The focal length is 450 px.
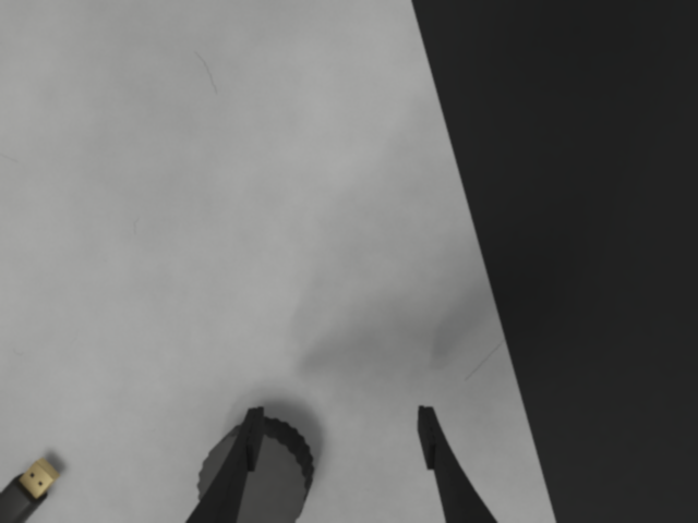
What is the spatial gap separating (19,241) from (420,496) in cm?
21.8

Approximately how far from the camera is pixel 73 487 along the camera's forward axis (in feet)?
0.681

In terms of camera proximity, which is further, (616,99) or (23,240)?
(23,240)

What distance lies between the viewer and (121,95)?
0.211 metres

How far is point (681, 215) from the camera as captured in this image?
0.190 m

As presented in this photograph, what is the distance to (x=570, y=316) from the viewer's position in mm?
192

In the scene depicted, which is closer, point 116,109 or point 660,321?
point 660,321

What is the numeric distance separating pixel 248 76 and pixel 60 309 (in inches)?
5.47

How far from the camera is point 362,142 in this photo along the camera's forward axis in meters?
0.201

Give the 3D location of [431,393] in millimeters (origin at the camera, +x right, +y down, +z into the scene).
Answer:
(36, 57, 195)

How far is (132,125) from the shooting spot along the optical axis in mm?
211

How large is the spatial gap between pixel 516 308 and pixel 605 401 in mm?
53

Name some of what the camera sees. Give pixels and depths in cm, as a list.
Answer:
- USB stick (26, 493): 20.0 cm
- cap (272, 476): 17.9 cm

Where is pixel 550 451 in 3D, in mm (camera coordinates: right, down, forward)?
(85, 81, 191)

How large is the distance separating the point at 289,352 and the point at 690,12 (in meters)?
0.226

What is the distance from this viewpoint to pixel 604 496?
0.619 feet

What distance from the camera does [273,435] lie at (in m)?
0.184
